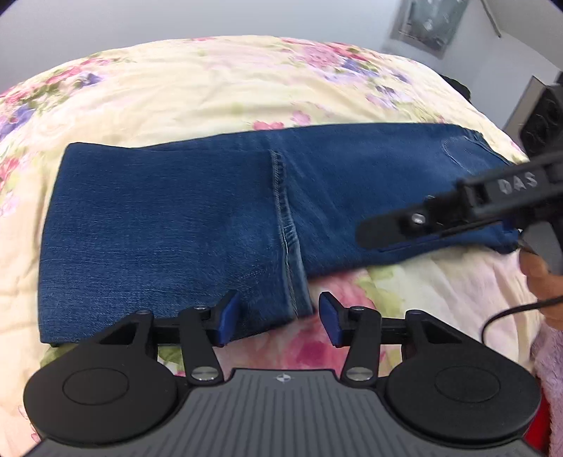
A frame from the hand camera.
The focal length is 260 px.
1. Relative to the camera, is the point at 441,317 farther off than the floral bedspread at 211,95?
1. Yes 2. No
2. No
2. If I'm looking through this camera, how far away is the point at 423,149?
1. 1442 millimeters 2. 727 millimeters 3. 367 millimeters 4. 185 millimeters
3. 367 millimeters
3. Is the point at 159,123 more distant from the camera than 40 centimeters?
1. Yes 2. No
2. No
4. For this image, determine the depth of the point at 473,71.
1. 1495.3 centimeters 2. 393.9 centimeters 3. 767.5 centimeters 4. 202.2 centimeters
4. 202.2 centimeters
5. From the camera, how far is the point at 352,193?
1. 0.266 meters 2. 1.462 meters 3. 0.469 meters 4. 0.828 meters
1. 0.266 meters
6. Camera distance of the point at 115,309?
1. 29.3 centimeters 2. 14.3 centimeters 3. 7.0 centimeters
2. 14.3 centimeters
